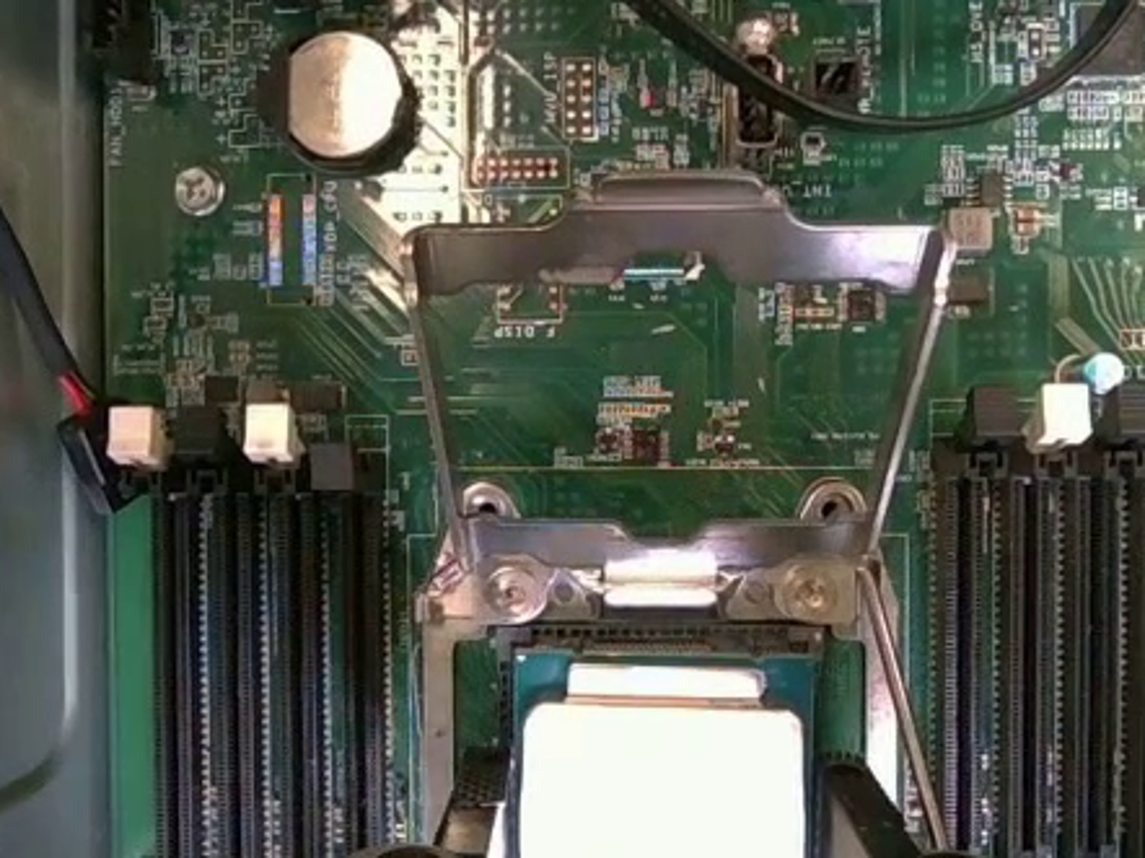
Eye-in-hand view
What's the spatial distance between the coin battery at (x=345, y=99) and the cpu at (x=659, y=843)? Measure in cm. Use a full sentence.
Measured in 3D, the distance from the coin battery at (x=345, y=99) to the cpu at (x=659, y=843) is 12.5 centimetres.

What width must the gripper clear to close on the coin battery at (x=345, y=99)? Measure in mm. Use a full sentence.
For the coin battery at (x=345, y=99), the width is 25 millimetres.

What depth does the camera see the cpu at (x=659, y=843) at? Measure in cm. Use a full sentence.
The distance between the lens and the cpu at (x=659, y=843) is 15.3 centimetres.

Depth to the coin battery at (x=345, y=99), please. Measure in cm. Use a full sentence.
Looking through the camera, the coin battery at (x=345, y=99) is about 16.0 centimetres away.

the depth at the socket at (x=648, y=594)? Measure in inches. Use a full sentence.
From the viewpoint of this photo, the socket at (x=648, y=594) is 6.2 inches away.

